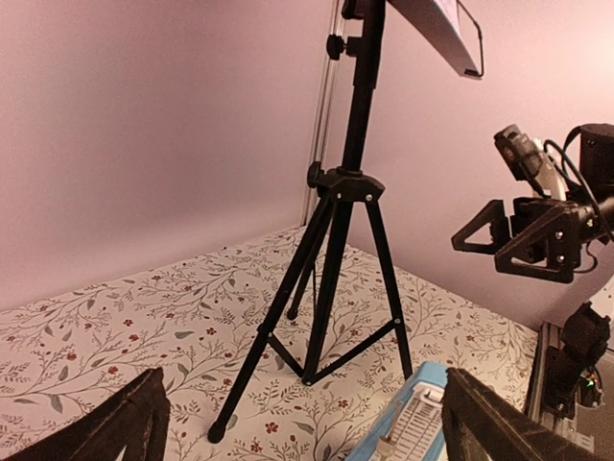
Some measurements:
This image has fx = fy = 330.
- is point (427, 335) closer than 200 millimeters to the camera
Reply YES or NO.
- NO
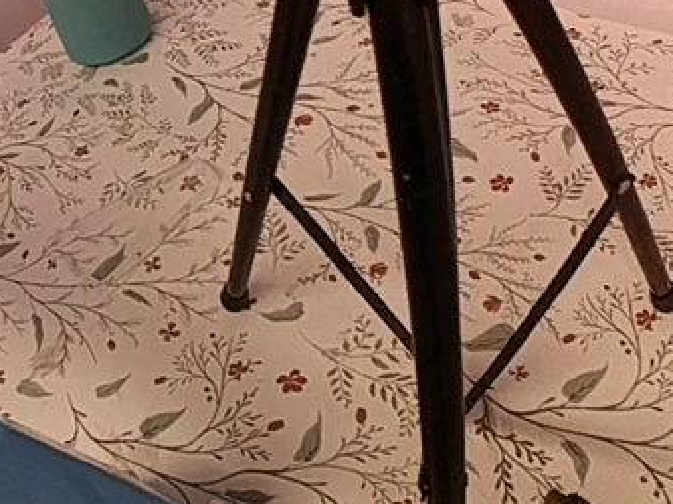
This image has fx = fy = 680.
- is point (608, 313) closer than 800 millimeters to the camera
Reply YES or NO.
- YES
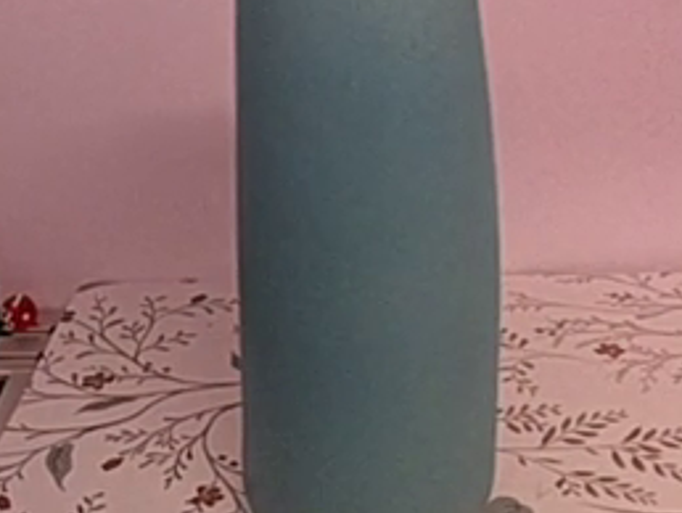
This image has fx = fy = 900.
- is point (561, 498) closer than 200 millimeters to the camera
Reply YES or NO.
- NO
